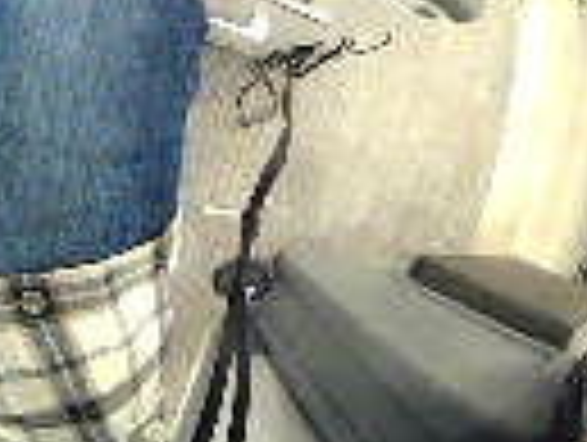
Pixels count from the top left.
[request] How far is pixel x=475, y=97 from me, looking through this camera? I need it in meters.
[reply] approximately 1.090 meters
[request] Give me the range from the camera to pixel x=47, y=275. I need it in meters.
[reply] approximately 0.143 meters
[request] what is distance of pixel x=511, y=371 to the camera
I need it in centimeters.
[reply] approximately 57.9 centimeters
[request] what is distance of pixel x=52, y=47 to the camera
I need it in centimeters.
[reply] approximately 12.2 centimeters
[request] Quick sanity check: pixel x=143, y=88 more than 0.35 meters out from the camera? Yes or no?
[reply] no
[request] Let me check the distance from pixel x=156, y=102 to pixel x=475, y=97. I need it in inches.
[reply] approximately 48.0 inches
